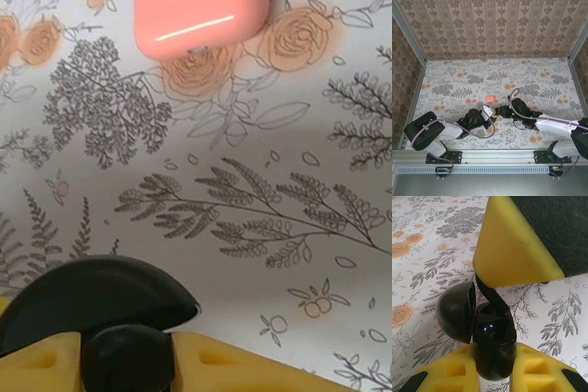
Prompt: Estimate depth: the spot at [294, 292].
[A] 0.18 meters
[B] 0.09 meters
[C] 0.13 meters
[D] 0.06 meters
Response: [A]

Prompt: What is the depth value of the black earbud at [127, 362]?
[A] 0.36 meters
[B] 0.08 meters
[C] 0.17 meters
Response: [B]

Prompt: I want to know how far the spot at [242, 109] is from the camera.
[A] 0.21 meters
[B] 0.34 meters
[C] 0.56 meters
[D] 0.92 meters
Response: [A]

Prompt: which one is more distant the spot at [342, 27] or the spot at [59, 288]
[A] the spot at [342, 27]
[B] the spot at [59, 288]
Response: [A]

Prompt: Verify: the spot at [389, 104] has smaller depth from the camera than the spot at [66, 212].
[A] Yes
[B] No
Response: [A]

Prompt: Camera-to-spot at [343, 202] range?
[A] 0.18 meters
[B] 0.36 meters
Response: [A]

